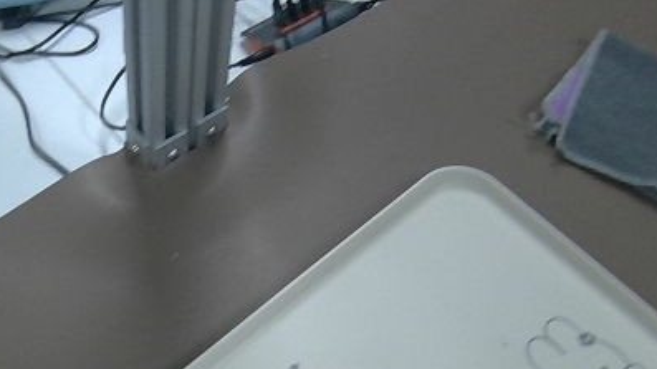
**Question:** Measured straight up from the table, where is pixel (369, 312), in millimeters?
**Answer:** It's 0 millimetres up.

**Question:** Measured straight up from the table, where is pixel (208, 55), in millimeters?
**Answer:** It's 101 millimetres up.

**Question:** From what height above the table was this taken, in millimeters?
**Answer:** It's 440 millimetres up.

